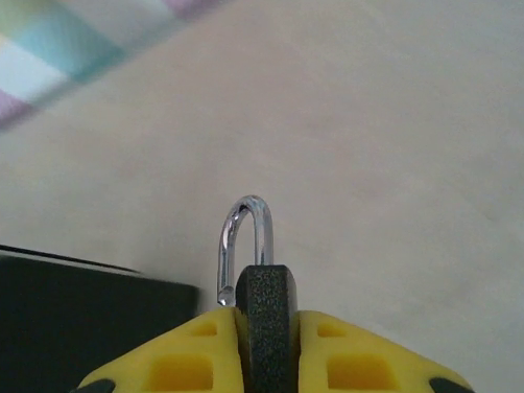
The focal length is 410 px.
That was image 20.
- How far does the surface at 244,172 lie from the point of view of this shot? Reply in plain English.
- Roughly 34.1 cm.
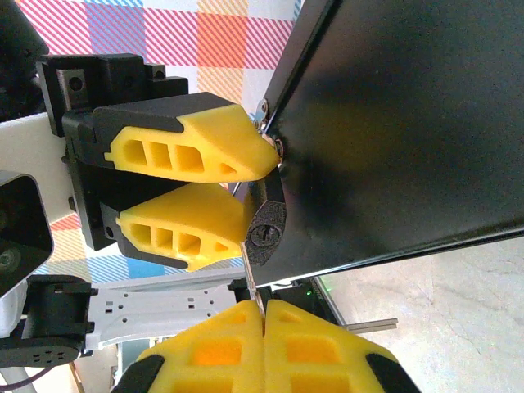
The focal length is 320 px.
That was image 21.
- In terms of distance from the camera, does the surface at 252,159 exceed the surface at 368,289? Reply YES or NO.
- NO
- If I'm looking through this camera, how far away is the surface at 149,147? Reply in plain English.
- That's 12.6 cm.
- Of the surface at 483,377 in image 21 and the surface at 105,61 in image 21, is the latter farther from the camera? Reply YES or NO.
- NO
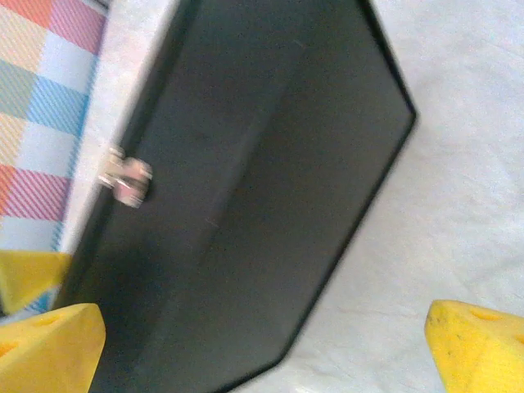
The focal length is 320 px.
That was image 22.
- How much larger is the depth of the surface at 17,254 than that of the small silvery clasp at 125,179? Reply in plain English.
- 2.7 cm farther.
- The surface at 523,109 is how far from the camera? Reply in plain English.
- 21.6 cm.
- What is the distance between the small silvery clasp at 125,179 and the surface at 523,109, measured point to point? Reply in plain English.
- I get 25.7 cm.
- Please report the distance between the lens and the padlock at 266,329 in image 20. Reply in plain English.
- The camera is 7.6 cm from the padlock at 266,329 in image 20.
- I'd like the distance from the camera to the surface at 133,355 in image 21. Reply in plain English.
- The depth is 96.6 cm.
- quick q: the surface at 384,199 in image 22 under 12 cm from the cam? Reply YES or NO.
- NO
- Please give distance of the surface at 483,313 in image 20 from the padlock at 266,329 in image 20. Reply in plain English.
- Looks like 20.5 cm.
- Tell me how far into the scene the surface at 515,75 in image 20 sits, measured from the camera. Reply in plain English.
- 25.9 cm or so.
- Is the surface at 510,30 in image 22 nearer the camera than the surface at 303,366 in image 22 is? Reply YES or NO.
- YES
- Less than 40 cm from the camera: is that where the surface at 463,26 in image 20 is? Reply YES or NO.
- YES
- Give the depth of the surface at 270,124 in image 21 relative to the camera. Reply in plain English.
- It's 15.4 cm away.
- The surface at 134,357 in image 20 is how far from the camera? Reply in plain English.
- It's roughly 7.2 cm from the lens.
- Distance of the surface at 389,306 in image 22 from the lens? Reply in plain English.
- Depth: 24.5 cm.
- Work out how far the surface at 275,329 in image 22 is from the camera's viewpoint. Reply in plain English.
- Approximately 23.9 cm.
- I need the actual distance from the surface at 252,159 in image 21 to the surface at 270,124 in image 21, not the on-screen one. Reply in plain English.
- The distance is about 3.8 cm.
